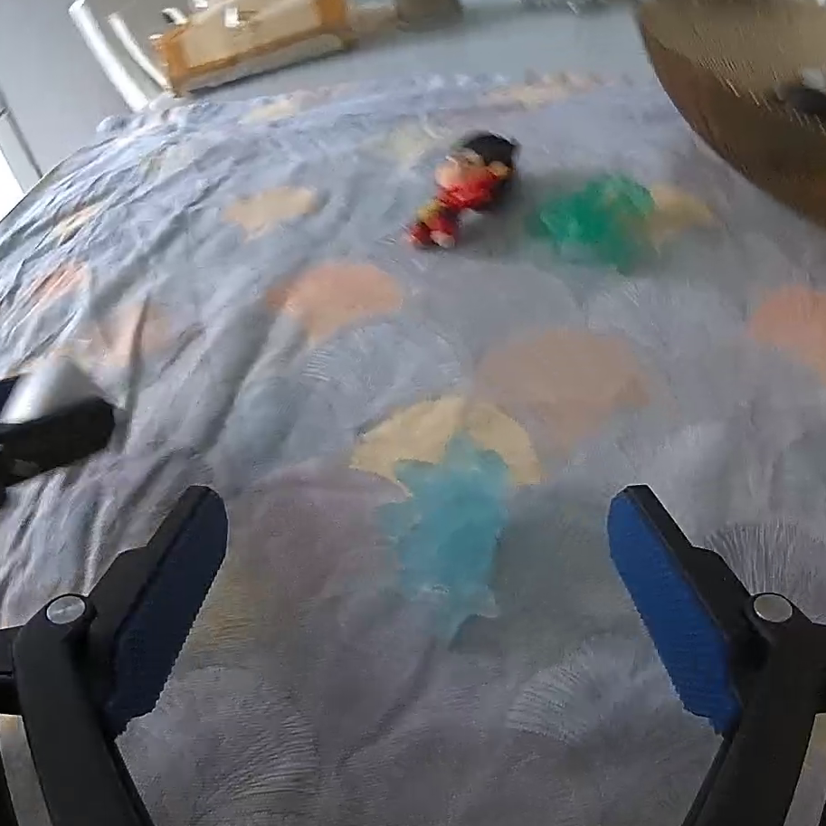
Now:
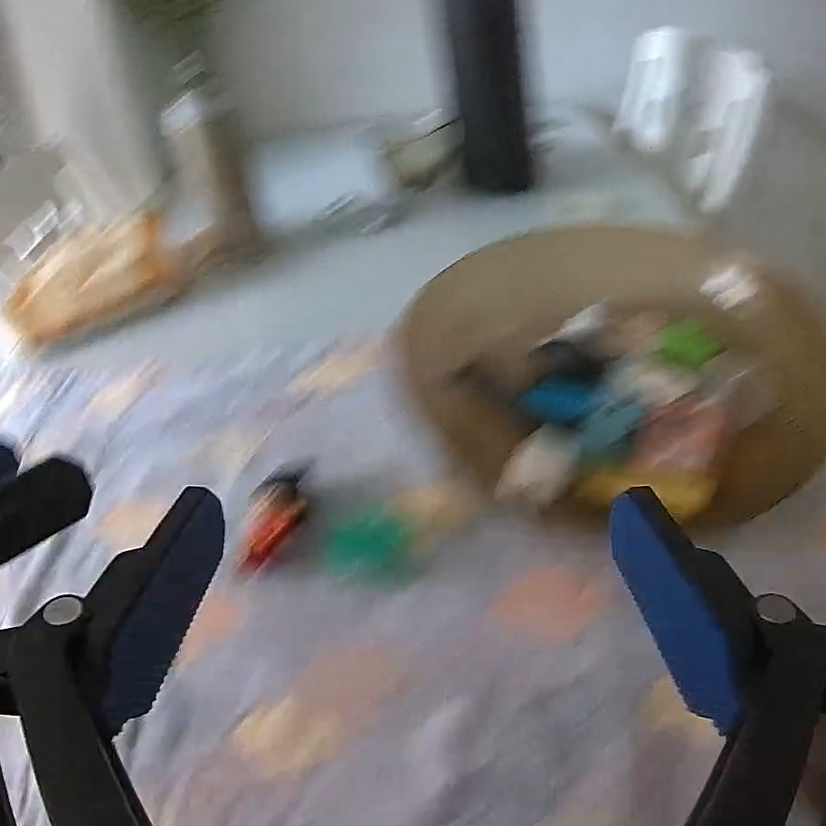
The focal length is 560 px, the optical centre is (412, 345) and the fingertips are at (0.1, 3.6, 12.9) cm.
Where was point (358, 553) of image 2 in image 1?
[570, 236]
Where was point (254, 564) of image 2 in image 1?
[433, 230]
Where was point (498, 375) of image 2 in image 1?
[742, 91]
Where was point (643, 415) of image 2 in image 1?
out of view
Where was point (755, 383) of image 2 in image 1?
out of view
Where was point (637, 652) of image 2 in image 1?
out of view
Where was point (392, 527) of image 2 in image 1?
[615, 212]
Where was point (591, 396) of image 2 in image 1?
out of view
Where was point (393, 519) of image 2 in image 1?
[616, 204]
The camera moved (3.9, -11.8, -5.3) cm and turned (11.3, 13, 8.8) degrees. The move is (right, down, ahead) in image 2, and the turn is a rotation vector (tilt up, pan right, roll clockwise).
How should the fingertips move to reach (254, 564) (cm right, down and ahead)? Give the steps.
In image 1: (433, 230)
Lens distortion: too large to triangulate
Depth by eye ≈ 28.1 cm
Right of the camera ≈ -8.6 cm
Down from the camera ≈ 12.0 cm
From the fingertips = (right, down, depth) − fingertips = (-8.6, 12.0, 28.1) − (0.1, 3.6, 12.9) = (-8.7, 8.4, 15.2) cm
If I closed now, would that point be between the fingertips? no
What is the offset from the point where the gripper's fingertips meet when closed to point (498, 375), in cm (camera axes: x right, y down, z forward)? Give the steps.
In image 1: (742, 91)
Lens distortion: too large to triangulate
Depth by eye ≈ 36.7 cm
Right of the camera = (x − centre x) × depth / focal length = (498 − 412) × 36.7 / 560 = 5.6 cm
Down from the camera = (y − centre y) × depth / focal length = (375 − 345) × 36.7 / 560 = 2.0 cm
From the fingertips = (right, down, depth) − fingertips = (5.6, 2.0, 36.7) − (0.1, 3.6, 12.9) = (5.5, -1.6, 23.8) cm
If I closed now, would that point be between the fingertips? no
